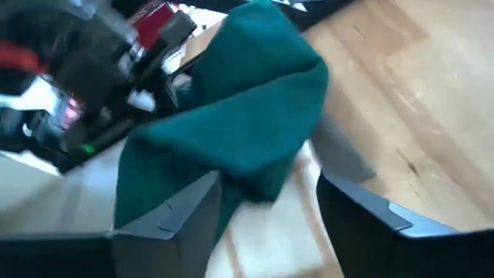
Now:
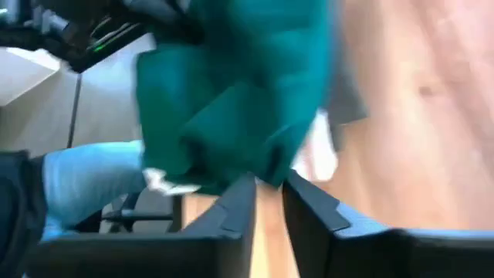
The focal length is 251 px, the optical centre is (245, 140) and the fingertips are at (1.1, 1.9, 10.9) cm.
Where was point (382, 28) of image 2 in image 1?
[359, 113]
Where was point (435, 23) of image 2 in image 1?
[405, 101]
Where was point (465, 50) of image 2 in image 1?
[439, 123]
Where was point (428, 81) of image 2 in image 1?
[413, 156]
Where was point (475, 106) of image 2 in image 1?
[471, 180]
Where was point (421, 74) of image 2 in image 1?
[404, 149]
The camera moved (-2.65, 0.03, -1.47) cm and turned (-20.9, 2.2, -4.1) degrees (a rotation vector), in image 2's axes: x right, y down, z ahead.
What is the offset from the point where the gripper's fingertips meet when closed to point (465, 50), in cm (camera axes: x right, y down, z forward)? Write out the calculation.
Match in image 1: (439, 123)
Lens distortion: small
Without the rotation = (439, 123) rotated by (20.9, -2.2, 4.1) degrees = (444, 42)
Disparity in x = 444 - 465 = -21 px
Pixels from centre = 444 - 245 = 199 px
Depth = (focal length * move right - pixels from centre * move ahead) / disparity = (251 * (-2.65) - 199 * (-1.47)) / (-21) = (-665.15 - (-292.53)) / (-21) = -372.62 / (-21) = 17.7 cm
Right of the camera: about 15.8 cm
Down from the camera: about -6.4 cm
From the fingertips = (right, down, depth) - fingertips = (15.8, -6.4, 17.7) - (1.1, 1.9, 10.9) = (14.7, -8.3, 6.8) cm
Would the fingertips close on that exact spot? no
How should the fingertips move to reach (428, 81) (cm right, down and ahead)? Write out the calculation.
Match in image 1: (413, 156)
Lens distortion: small, but the parallax is too slight for a reliable depth
Depth: about 18.6 cm
Right of the camera: about 13.8 cm
Down from the camera: about -4.4 cm
From the fingertips = (right, down, depth) - fingertips = (13.8, -4.4, 18.6) - (1.1, 1.9, 10.9) = (12.7, -6.3, 7.7) cm
Would the fingertips close on that exact spot? no
